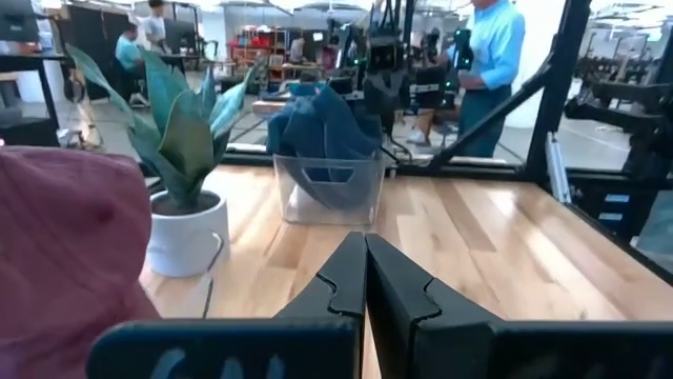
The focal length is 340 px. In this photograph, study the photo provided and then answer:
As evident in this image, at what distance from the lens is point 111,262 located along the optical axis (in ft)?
0.771

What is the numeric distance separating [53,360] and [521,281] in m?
0.428

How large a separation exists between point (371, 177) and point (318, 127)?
10.9 centimetres

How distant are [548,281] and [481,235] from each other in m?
0.114

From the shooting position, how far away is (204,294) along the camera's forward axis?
35.8 centimetres

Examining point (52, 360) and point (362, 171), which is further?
point (362, 171)

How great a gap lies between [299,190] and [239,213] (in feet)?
0.331

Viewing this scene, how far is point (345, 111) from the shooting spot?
1.702ft

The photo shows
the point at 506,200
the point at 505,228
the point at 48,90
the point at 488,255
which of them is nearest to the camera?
the point at 488,255

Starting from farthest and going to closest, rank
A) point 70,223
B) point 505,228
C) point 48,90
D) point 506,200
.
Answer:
point 48,90
point 506,200
point 505,228
point 70,223

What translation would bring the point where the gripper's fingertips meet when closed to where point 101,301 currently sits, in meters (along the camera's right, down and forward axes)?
(-0.164, 0.052, 0.109)

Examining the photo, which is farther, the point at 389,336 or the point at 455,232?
the point at 455,232

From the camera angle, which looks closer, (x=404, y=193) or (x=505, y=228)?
(x=505, y=228)

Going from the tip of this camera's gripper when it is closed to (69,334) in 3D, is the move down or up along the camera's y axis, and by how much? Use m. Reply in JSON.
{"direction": "down", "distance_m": 0.064}

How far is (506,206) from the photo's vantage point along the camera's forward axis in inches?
23.33

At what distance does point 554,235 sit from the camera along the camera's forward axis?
501mm

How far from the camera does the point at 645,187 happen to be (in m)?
0.748

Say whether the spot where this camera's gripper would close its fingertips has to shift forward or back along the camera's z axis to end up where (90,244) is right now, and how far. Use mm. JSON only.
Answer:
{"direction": "forward", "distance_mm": 122}

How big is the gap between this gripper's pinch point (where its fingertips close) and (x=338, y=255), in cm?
2.4

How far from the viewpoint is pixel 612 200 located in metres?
0.758

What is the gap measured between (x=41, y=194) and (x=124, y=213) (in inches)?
1.94

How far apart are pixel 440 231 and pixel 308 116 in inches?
10.20

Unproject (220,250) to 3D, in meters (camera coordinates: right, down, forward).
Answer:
(-0.149, 0.072, 0.428)

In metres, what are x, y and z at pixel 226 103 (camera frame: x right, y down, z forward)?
(-0.133, -0.105, 0.402)

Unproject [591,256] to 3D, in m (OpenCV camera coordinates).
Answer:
(0.339, 0.085, 0.452)

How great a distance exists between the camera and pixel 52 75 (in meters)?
3.202

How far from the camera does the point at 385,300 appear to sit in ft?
0.255
